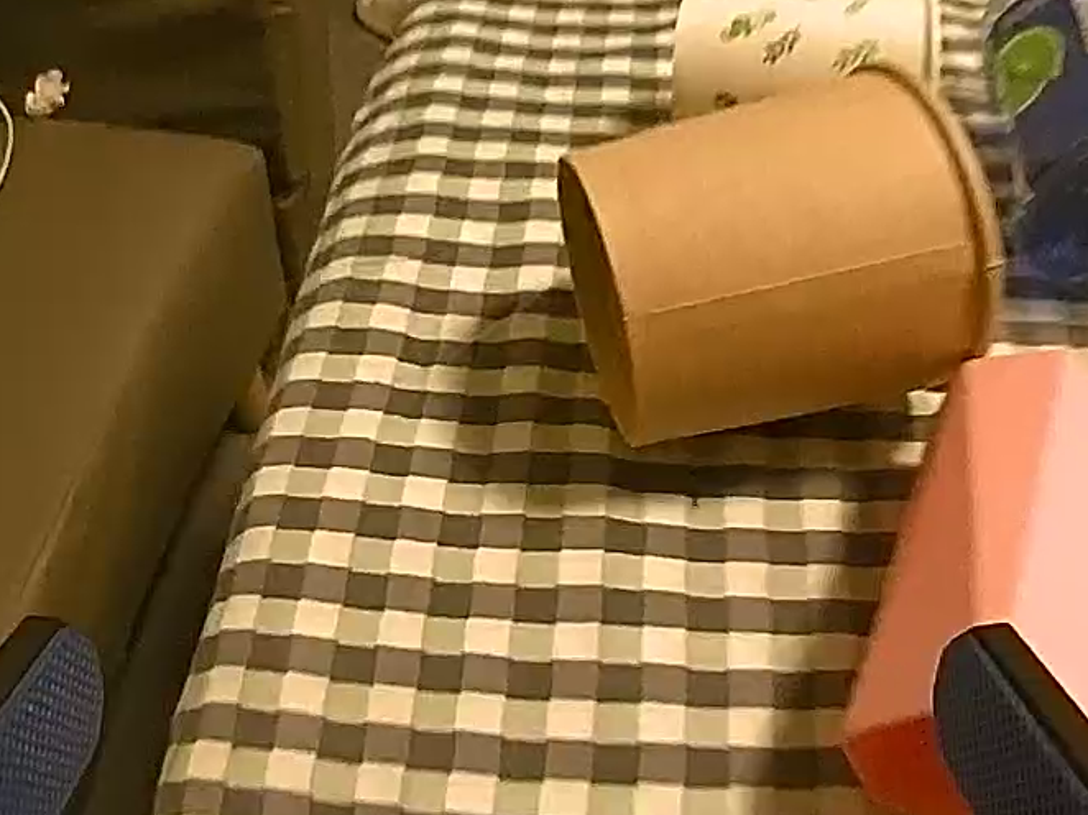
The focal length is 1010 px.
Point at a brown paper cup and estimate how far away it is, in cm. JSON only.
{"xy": [802, 250], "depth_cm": 21.2}
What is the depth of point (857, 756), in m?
0.180
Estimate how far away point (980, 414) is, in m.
0.206
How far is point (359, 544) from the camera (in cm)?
24.3
